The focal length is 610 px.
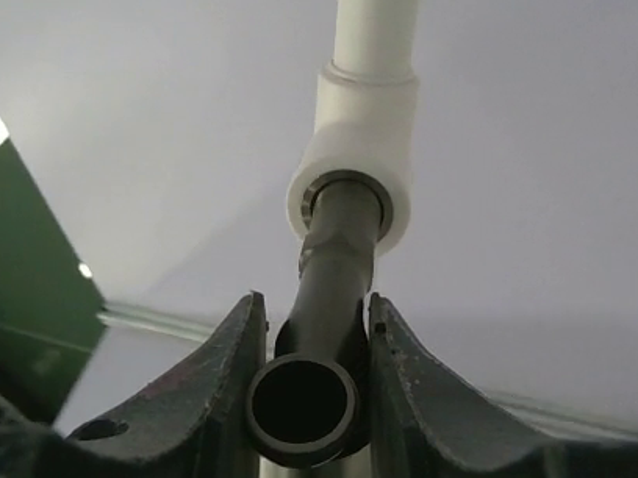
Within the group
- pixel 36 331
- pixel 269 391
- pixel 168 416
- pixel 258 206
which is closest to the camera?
pixel 168 416

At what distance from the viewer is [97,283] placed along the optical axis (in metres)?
1.064

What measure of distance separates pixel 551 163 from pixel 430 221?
0.159m

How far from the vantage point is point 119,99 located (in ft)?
2.196

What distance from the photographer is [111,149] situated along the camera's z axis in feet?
2.445

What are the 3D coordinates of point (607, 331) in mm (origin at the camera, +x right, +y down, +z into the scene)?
(361, 116, 755)

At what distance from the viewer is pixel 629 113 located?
0.502 meters

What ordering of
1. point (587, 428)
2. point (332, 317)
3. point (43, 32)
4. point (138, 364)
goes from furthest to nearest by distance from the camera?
point (138, 364) → point (587, 428) → point (43, 32) → point (332, 317)

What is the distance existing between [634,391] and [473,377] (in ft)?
0.749

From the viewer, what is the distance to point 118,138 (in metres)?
0.724

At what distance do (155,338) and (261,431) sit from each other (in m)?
0.995

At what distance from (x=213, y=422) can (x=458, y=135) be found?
1.762 feet

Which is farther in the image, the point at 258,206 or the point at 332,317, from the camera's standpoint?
the point at 258,206

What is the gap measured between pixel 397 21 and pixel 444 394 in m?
0.130

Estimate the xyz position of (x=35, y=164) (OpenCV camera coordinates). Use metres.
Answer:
(-0.380, -0.100, 0.825)

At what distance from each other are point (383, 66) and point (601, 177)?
0.449 meters

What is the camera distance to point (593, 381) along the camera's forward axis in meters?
0.856

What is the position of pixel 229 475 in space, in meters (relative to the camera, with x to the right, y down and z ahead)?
(-0.011, 0.029, 0.076)

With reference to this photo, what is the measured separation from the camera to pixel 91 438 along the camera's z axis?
0.069 meters

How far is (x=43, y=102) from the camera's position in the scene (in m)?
0.714

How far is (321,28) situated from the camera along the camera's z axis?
0.526 metres

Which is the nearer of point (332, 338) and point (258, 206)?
point (332, 338)
